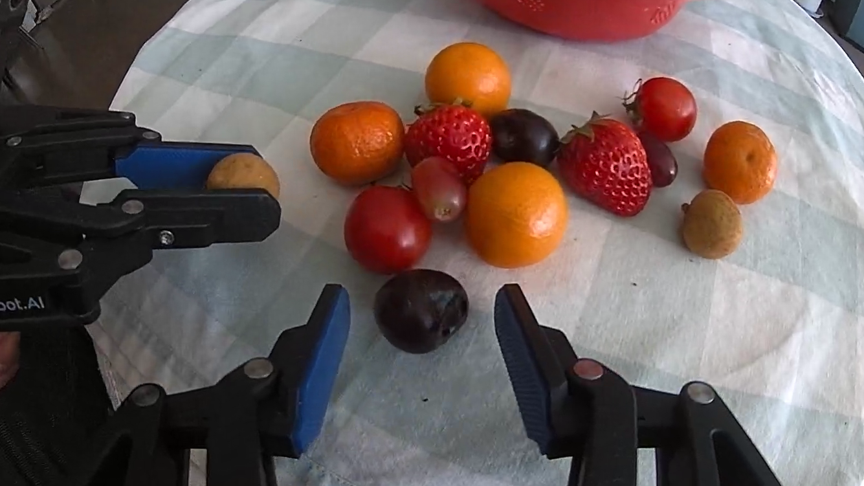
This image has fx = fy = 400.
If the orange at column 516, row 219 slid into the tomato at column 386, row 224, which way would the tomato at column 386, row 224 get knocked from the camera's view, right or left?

left

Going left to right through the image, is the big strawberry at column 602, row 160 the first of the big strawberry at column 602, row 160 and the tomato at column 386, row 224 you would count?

no

